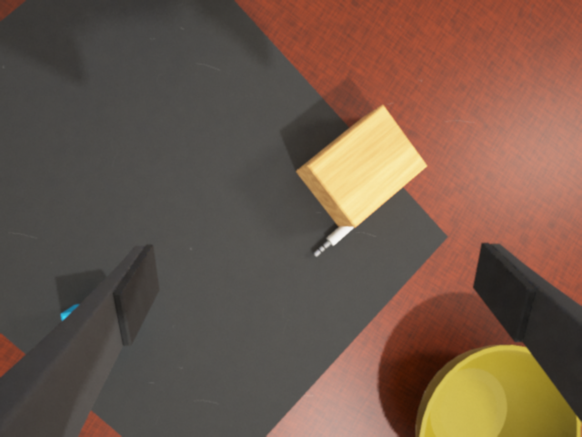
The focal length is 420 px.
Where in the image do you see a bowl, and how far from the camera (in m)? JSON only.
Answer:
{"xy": [495, 398], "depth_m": 0.306}

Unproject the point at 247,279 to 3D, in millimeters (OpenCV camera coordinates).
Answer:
(-28, 40, 274)

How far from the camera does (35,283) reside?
0.820ft

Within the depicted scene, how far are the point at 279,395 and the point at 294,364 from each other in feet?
0.07

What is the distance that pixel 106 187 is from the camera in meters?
0.26

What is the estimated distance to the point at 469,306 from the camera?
306 mm

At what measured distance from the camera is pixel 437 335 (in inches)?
11.85

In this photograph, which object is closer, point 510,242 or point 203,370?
point 203,370

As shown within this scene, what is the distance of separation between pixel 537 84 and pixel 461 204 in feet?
0.36

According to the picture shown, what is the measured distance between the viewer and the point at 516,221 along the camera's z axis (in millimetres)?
313

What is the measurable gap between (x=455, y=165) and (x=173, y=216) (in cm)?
20.0

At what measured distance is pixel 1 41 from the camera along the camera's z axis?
24.5 centimetres

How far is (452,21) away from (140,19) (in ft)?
0.70

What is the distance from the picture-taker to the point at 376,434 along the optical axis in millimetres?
292

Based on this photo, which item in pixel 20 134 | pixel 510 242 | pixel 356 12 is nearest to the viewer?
pixel 20 134

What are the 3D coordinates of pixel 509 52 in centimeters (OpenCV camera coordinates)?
(16.2, -12.3, 31.1)

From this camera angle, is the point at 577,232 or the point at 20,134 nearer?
the point at 20,134

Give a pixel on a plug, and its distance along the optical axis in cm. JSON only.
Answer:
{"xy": [333, 238], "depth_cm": 27.8}

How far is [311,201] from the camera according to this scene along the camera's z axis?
0.925 feet

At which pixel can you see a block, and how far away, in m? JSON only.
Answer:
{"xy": [362, 168], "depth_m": 0.252}
